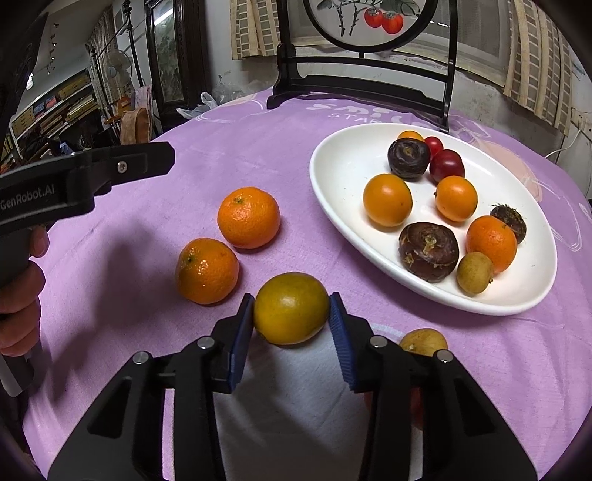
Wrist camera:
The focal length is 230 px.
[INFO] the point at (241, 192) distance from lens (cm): 16
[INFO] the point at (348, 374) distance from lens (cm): 7
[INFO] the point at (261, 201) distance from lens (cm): 15
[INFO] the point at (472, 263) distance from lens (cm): 11
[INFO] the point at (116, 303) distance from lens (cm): 14
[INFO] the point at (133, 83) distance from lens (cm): 130
